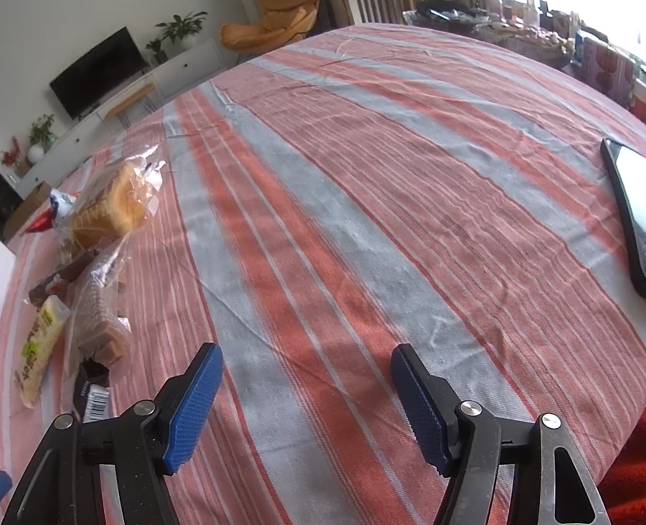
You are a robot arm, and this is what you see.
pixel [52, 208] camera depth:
214 mm
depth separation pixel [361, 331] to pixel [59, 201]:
85 mm
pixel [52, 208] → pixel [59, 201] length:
13 mm
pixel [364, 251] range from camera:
157 mm
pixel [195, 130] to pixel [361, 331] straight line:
319 mm
